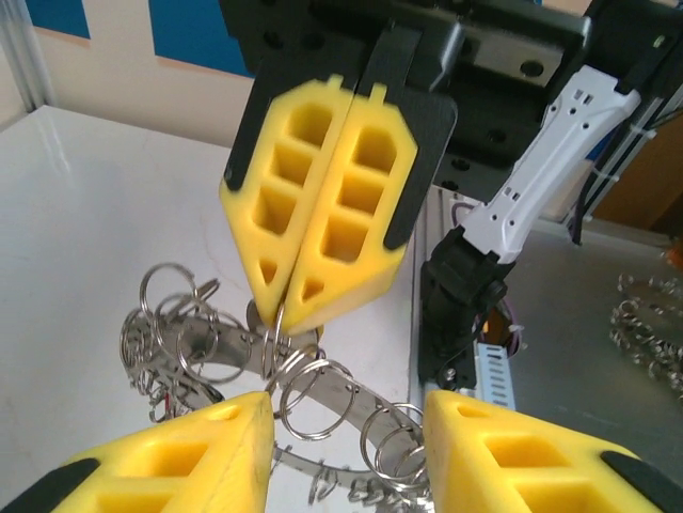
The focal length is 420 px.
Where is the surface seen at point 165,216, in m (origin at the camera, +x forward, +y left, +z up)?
(0.620, 0.261, 0.058)

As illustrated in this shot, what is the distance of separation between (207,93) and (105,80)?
0.192m

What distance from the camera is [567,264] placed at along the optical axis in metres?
0.703

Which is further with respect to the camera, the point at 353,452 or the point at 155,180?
the point at 155,180

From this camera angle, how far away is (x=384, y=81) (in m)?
0.102

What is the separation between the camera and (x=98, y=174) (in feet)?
2.162

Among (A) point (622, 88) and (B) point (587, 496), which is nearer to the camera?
(B) point (587, 496)

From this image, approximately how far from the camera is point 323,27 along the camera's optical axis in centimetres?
11.3

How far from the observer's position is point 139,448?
68 mm

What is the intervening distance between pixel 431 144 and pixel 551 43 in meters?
0.043

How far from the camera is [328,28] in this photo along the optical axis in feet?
0.369

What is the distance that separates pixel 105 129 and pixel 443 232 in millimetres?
624

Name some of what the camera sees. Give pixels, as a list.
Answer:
- keyring (268, 369)

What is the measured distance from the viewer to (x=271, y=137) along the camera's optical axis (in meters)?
0.106

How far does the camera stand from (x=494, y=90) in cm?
12.5

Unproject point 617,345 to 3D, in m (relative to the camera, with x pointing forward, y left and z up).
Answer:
(0.591, -0.391, -0.128)
